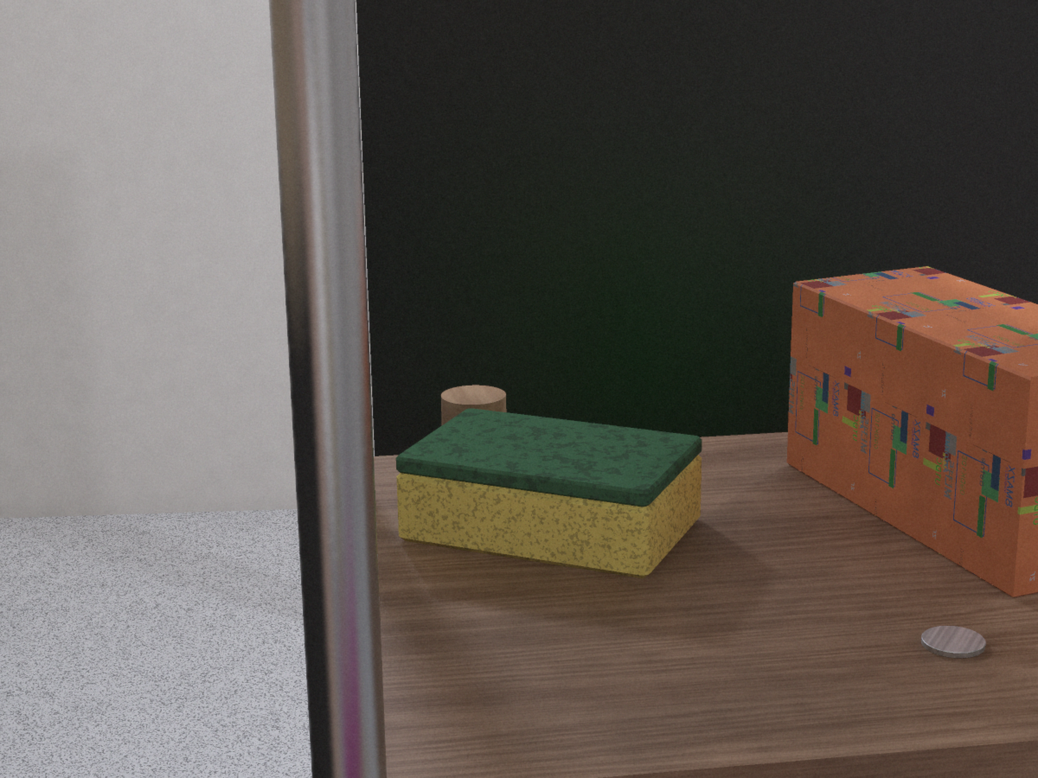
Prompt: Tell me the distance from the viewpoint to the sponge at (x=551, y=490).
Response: Close to 57 centimeters.

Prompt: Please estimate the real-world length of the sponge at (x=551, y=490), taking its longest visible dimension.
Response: I'd say 11 centimeters.

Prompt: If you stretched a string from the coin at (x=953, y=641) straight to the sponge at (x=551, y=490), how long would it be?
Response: About 14 centimeters.

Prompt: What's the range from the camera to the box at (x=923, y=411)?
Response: The box at (x=923, y=411) sits about 58 centimeters away.

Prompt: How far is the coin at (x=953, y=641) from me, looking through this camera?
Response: 51 centimeters, roughly.

